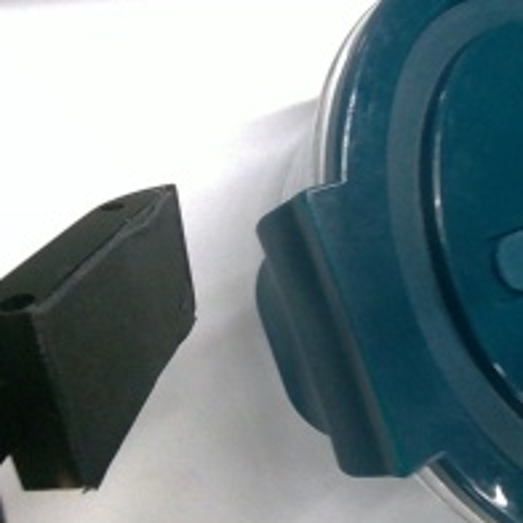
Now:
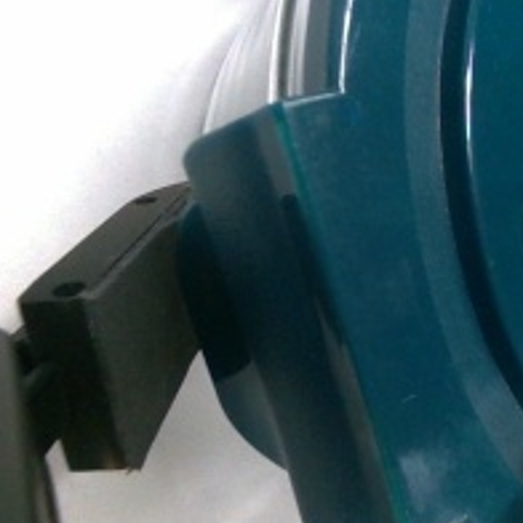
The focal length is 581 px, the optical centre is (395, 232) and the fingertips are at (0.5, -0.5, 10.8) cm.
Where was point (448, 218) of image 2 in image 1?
[428, 258]
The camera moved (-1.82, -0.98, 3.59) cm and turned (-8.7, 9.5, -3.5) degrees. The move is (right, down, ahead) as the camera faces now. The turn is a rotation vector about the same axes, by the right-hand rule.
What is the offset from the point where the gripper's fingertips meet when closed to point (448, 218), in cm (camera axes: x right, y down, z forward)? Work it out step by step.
In image 1: (428, 258)
Lens distortion: small
Corrected for the turn = (428, 258) rotated by (8.7, -9.5, 3.5) degrees = (332, 168)
Parallax in x = 332 - 448 = -116 px
Pixels from centre = 332 - 395 = -63 px
Depth = (focal length × move right - pixels from centre × move ahead) / parallax = (581 × (-1.82) - (-63) × 3.59) / (-116) = (-1057.42 - (-226.17)) / (-116) = -831.25 / (-116) = 7.2 cm
Right of the camera = (x - centre x) × depth / focal length = (448 - 395) × 7.2 / 581 = 0.7 cm
Down from the camera = (y - centre y) × depth / focal length = (218 - 232) × 7.2 / 581 = -0.2 cm
From the fingertips = (right, down, depth) - fingertips = (0.7, -0.2, 7.2) - (0.5, -0.5, 10.8) = (0.2, 0.3, -3.6) cm
Between the fingers? maybe
